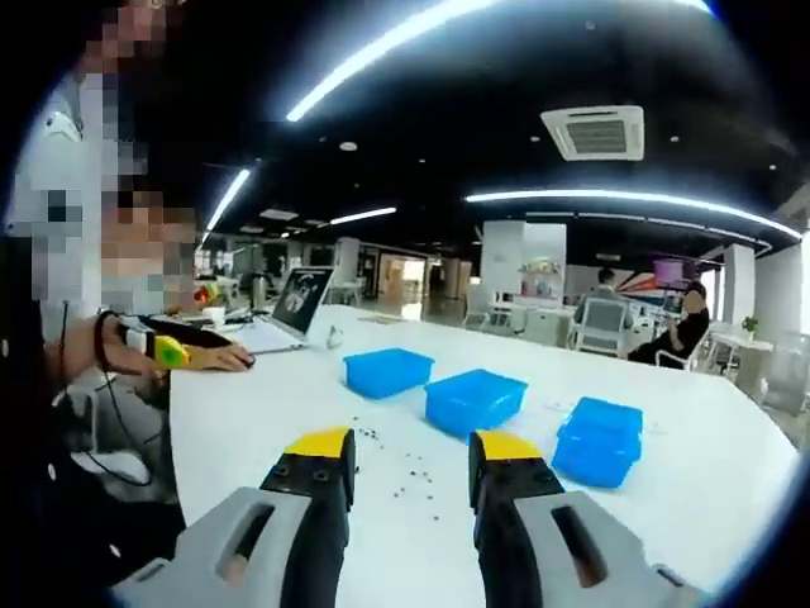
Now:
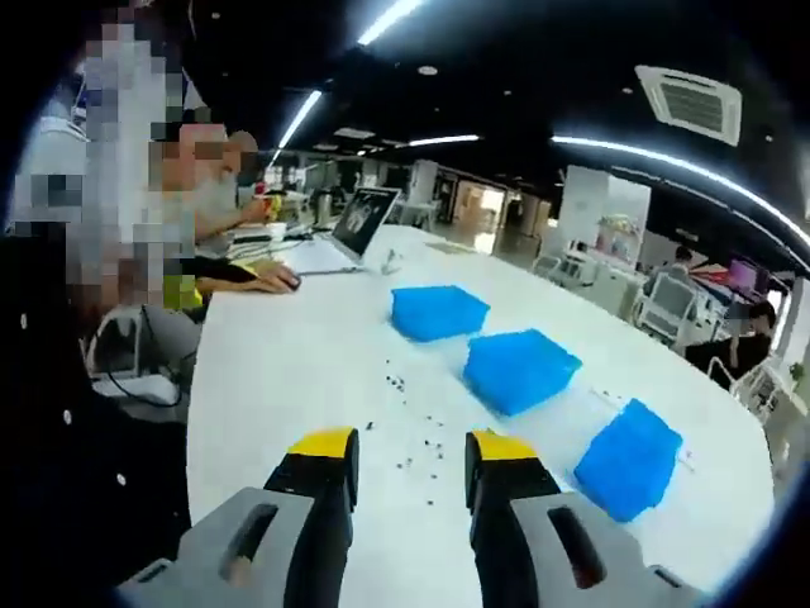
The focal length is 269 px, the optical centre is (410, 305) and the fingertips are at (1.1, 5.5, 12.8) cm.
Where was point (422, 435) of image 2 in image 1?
[406, 468]
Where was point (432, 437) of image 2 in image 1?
[415, 469]
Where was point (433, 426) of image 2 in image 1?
[413, 460]
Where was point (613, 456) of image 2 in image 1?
[581, 442]
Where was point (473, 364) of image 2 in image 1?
[433, 405]
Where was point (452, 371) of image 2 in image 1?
[415, 416]
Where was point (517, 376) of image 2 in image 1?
[473, 408]
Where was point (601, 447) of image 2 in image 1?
[569, 440]
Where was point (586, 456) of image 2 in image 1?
[557, 449]
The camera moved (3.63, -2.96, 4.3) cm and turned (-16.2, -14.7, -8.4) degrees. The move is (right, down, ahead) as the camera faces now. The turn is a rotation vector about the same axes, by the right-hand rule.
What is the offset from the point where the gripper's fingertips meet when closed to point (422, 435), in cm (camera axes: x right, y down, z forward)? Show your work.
In image 1: (406, 468)
Lens distortion: too large to triangulate
Depth ≈ 27.1 cm
Right of the camera ≈ 1.4 cm
Down from the camera ≈ 14.3 cm
From the fingertips = (right, down, depth) − fingertips = (1.4, 14.3, 27.1) − (1.1, 5.5, 12.8) = (0.3, 8.8, 14.3) cm
Between the fingers? no
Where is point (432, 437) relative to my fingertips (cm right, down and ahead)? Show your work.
In image 1: (415, 469)
Lens distortion: too large to triangulate
Depth ≈ 26.9 cm
Right of the camera ≈ 2.4 cm
Down from the camera ≈ 14.5 cm
From the fingertips = (right, down, depth) − fingertips = (2.4, 14.5, 26.9) − (1.1, 5.5, 12.8) = (1.3, 9.0, 14.1) cm
Between the fingers? no
